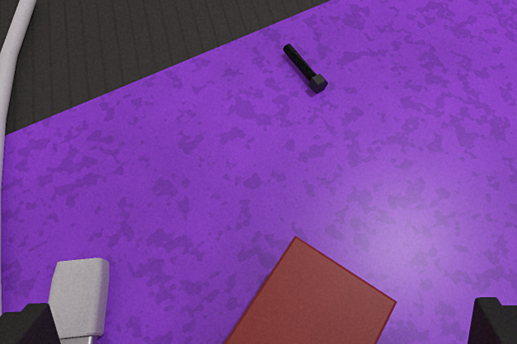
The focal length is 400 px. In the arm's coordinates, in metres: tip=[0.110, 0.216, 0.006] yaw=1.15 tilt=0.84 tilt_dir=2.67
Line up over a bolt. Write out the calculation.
Bolt: at (306, 70)
Spot straight below the gripper: (266, 335)
Gap right in the picture ≈ 0.016 m
Gap up in the picture ≈ 0.116 m
Picture right, in the arm's axes = (cos(yaw), sin(yaw)) = (cos(1.15), sin(1.15)) = (0.408, 0.913)
Picture up, in the arm's axes = (-sin(yaw), cos(yaw)) = (-0.913, 0.408)
Move = gap right * picture right + gap up * picture up = 0.016 * (0.408, 0.913) + 0.116 * (-0.913, 0.408) = (-0.099, 0.062) m
Goal = tip + move = (0.110, 0.216) + (-0.099, 0.062) = (0.011, 0.278) m
Length of the move = sqrt((-0.099)^2 + 0.062^2) = 0.117 m
Already lined up (within 0.02 m)? 0.117 >= 0.02, so no
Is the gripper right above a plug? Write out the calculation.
Plug: at (79, 299)
Spot straight below the gripper: (266, 335)
Gap right in the picture ≈ -0.064 m
Gap up in the picture ≈ 0.013 m
Picture right, in the arm's axes = (cos(yaw), sin(yaw)) = (cos(1.15), sin(1.15)) = (0.408, 0.913)
Picture up, in the arm's axes = (-sin(yaw), cos(yaw)) = (-0.913, 0.408)
Move = gap right * picture right + gap up * picture up = -0.064 * (0.408, 0.913) + 0.013 * (-0.913, 0.408) = (-0.038, -0.053) m
Goal = tip + move = (0.110, 0.216) + (-0.038, -0.053) = (0.072, 0.163) m
Length of the move = sqrt((-0.038)^2 + (-0.053)^2) = 0.065 m
Lined up (within 0.02 m)? 0.065 >= 0.02, so no
